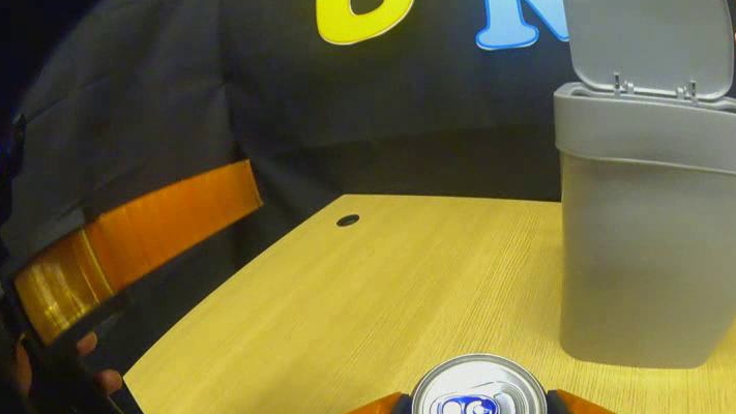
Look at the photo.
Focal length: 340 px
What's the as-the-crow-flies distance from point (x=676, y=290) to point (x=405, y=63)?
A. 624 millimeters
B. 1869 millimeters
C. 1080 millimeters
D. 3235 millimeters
A
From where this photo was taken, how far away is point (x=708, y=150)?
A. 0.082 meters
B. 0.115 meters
B
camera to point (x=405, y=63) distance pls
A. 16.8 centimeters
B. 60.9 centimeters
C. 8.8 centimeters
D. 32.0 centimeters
B
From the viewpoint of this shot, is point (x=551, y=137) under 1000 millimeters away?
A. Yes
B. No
A
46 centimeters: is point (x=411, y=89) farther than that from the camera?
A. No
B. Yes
B
